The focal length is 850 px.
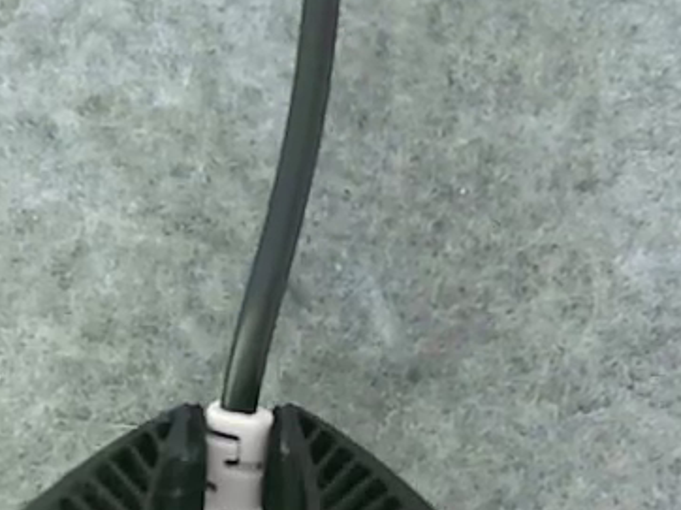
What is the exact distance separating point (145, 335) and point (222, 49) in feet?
0.21

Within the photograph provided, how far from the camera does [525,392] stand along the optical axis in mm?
178

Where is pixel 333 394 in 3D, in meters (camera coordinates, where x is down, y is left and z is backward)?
(0.029, 0.001, -0.174)

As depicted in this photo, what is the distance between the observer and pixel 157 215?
0.18 m

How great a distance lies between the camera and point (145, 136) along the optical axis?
0.18 metres

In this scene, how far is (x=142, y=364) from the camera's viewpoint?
171mm

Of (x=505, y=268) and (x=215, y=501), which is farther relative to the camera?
(x=505, y=268)

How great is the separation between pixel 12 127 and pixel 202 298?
0.177 ft

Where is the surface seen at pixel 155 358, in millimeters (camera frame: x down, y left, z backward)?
(21, 38, -171)

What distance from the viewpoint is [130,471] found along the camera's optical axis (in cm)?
11.5

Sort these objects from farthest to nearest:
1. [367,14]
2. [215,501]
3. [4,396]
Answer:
[367,14], [4,396], [215,501]

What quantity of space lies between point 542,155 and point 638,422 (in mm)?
60

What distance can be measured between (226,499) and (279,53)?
0.10 meters

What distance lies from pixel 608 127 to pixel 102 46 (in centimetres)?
11.1

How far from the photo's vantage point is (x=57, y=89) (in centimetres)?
17.9

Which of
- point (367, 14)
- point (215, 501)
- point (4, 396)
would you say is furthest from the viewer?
point (367, 14)

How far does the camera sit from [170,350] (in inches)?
6.76

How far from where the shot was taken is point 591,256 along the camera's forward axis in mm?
185

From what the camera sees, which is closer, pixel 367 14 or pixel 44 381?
pixel 44 381

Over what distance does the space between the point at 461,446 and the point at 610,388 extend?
34mm

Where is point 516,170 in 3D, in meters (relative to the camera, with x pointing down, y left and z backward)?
(-0.018, -0.038, -0.187)

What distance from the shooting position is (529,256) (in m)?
0.18

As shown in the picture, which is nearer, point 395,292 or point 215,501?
point 215,501
